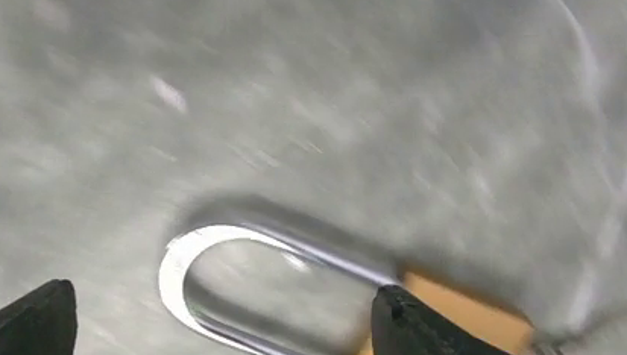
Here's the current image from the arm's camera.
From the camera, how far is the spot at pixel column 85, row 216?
The spot at pixel column 85, row 216 appears at a camera distance of 20.2 cm.
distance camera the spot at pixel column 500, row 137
The photo places the spot at pixel column 500, row 137 at a depth of 20.4 cm.
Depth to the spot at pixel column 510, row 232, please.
The distance from the camera to the spot at pixel column 510, row 232 is 21.7 cm.
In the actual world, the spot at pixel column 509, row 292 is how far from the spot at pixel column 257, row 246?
The vector from the spot at pixel column 509, row 292 to the spot at pixel column 257, row 246 has a length of 8.6 cm.
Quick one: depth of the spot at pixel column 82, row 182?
The spot at pixel column 82, row 182 has a depth from the camera of 19.8 cm.
